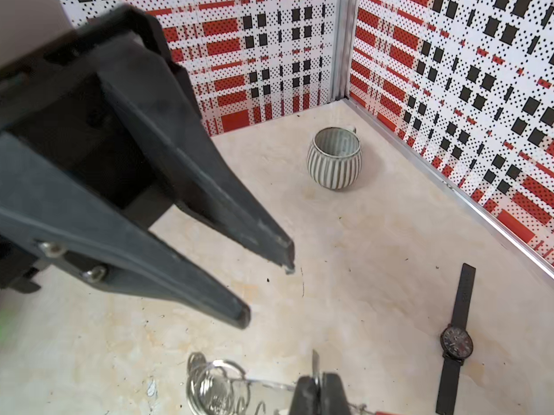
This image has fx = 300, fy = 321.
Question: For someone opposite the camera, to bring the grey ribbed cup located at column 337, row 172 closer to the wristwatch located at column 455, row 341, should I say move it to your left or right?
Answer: Left

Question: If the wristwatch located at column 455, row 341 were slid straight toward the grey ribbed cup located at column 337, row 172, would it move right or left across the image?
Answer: Left

